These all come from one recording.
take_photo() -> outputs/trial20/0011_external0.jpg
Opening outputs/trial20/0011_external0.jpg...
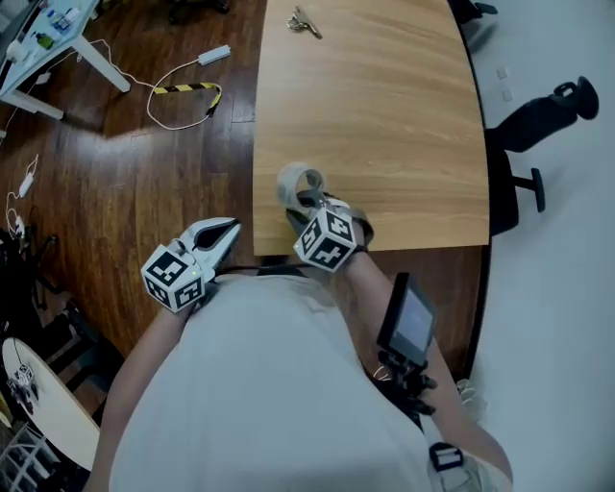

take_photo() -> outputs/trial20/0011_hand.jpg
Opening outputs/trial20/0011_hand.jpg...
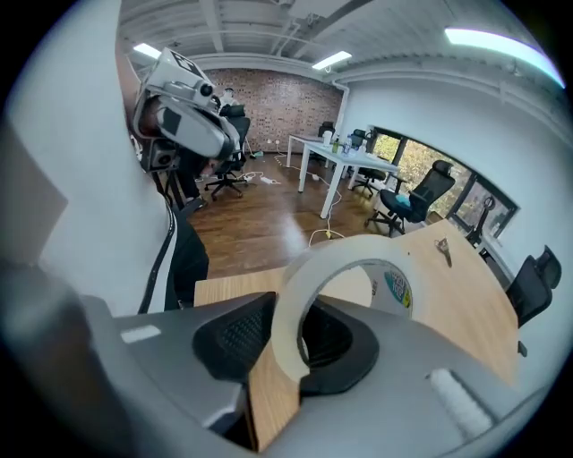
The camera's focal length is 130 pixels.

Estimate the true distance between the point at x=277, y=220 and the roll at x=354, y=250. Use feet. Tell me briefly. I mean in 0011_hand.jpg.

Roughly 4.6 feet in a straight line.

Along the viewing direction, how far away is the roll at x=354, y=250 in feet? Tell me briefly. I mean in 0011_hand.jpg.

The depth is 0.3 feet.

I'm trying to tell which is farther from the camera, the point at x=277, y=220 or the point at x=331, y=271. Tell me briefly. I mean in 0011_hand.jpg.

The more distant is the point at x=277, y=220.

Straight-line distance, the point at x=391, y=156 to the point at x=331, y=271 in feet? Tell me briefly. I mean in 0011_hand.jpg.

Roughly 12.3 feet.

